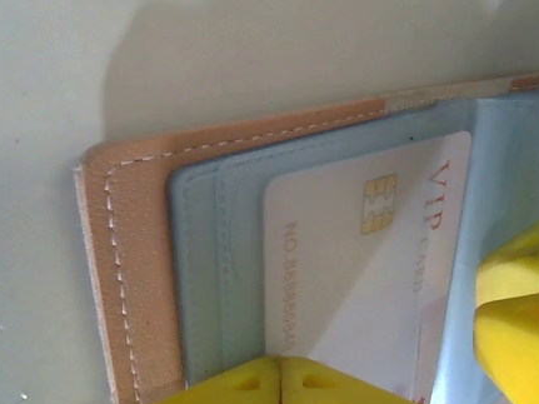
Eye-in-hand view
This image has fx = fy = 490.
Sideways distance, fingertips to the card holder @ (140, 262)? Tell me briefly.
Around 2.2 centimeters to the left.
To aim straight at the card holder @ (140, 262), how far up or down in the end effector's frame should the gripper travel? Tell me briefly.
3.1 centimeters up in the tool frame.
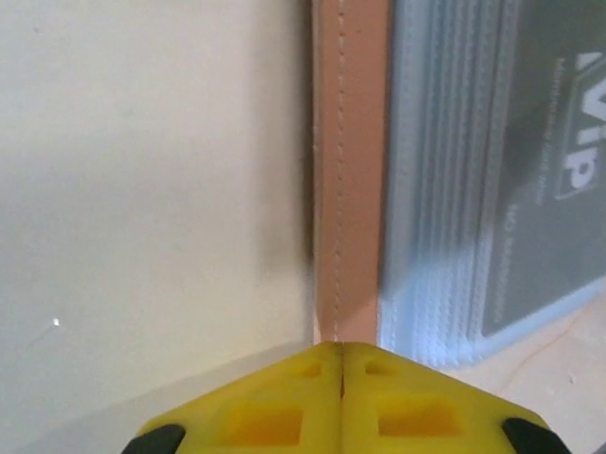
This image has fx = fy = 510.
Sideways distance, fingertips to the grey credit card @ (574, 117)? Tell me briefly.
Around 4.9 centimeters to the right.
To aim straight at the grey credit card @ (574, 117), how far up or down in the end effector's frame should the gripper travel? Tell me briefly.
3.7 centimeters up in the tool frame.
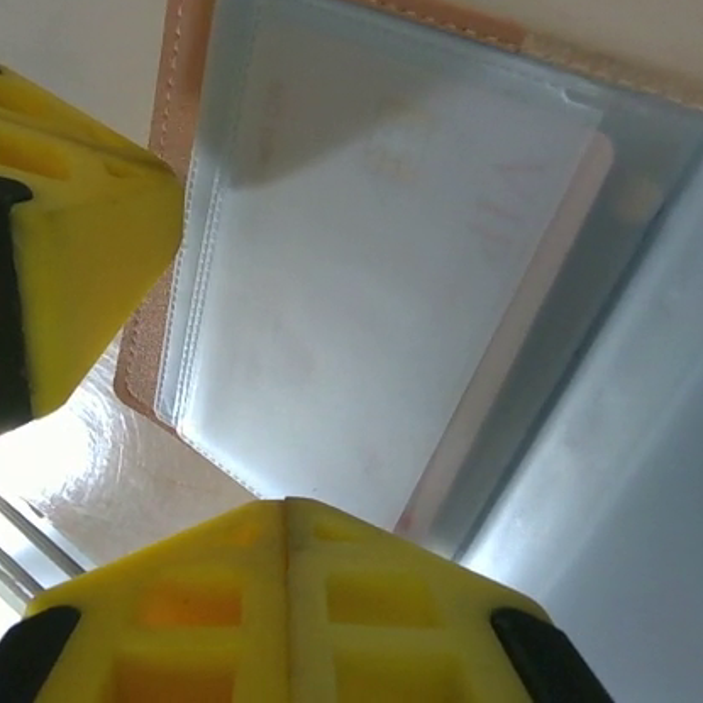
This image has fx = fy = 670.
Sideways distance, fingertips to the pale credit card @ (398, 280)? Tell me briefly.
Around 1.8 centimeters to the right.
To aim straight at the pale credit card @ (398, 280), how far up or down in the end effector's frame should the gripper travel? Tell me briefly.
2.6 centimeters up in the tool frame.
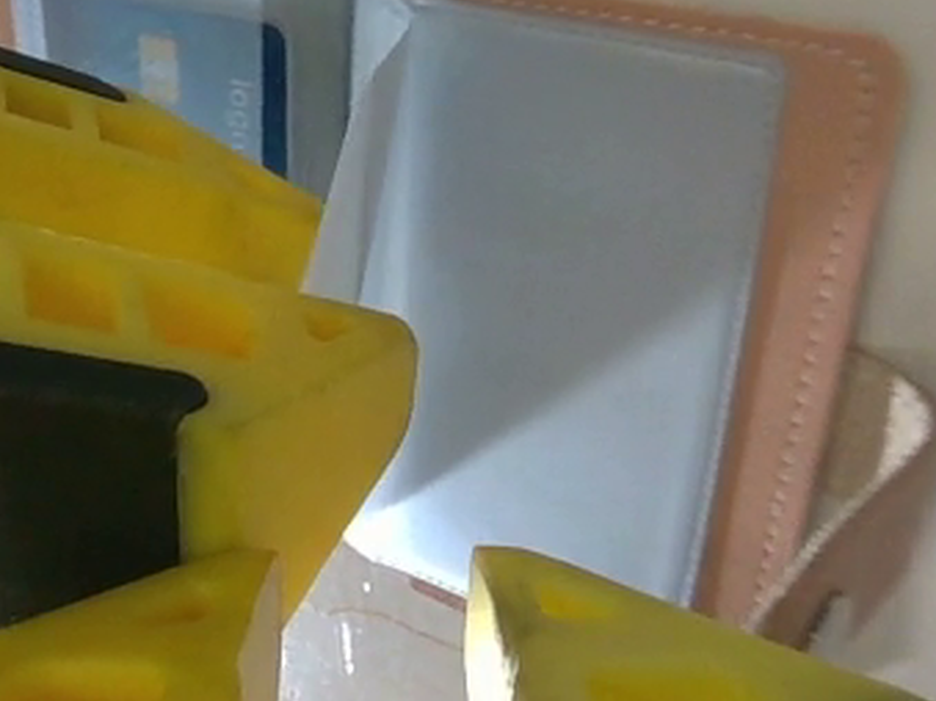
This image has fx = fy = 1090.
Sideways distance, fingertips to the blue card? Tell me briefly.
Around 2.7 centimeters to the left.
To aim straight at the blue card, how far up or down in the end effector's frame should the gripper travel? Tell me briefly.
1.4 centimeters up in the tool frame.
